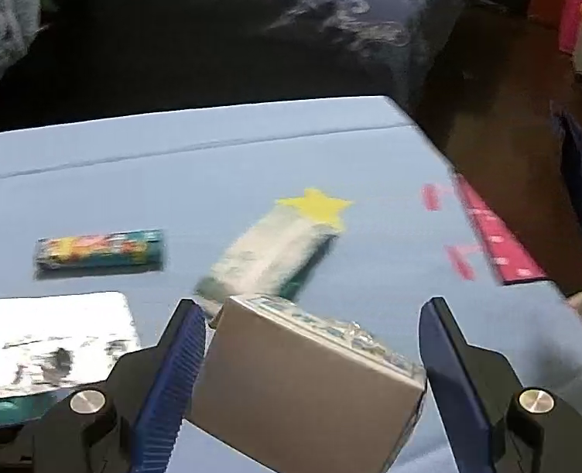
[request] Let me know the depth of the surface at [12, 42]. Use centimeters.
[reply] Approximately 59.9 centimetres
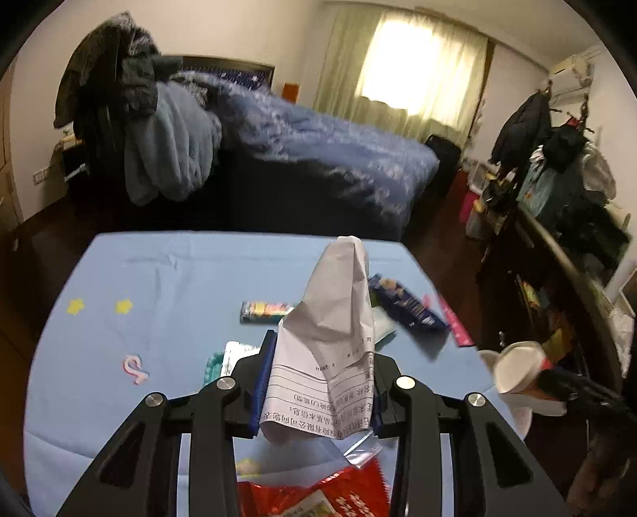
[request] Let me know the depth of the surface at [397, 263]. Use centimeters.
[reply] Approximately 41.4 centimetres
